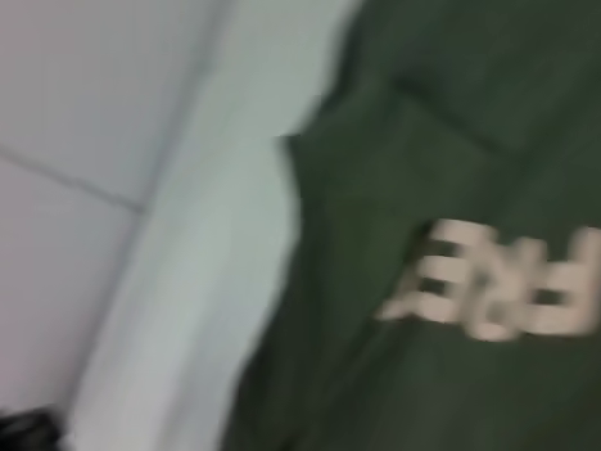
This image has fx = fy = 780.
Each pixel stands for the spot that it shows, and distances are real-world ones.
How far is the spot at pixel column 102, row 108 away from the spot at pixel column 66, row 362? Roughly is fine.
~310 millimetres

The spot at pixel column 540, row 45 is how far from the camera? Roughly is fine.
~419 millimetres

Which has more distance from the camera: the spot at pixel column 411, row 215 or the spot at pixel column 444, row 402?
the spot at pixel column 411, row 215

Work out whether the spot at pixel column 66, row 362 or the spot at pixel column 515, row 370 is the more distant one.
the spot at pixel column 66, row 362

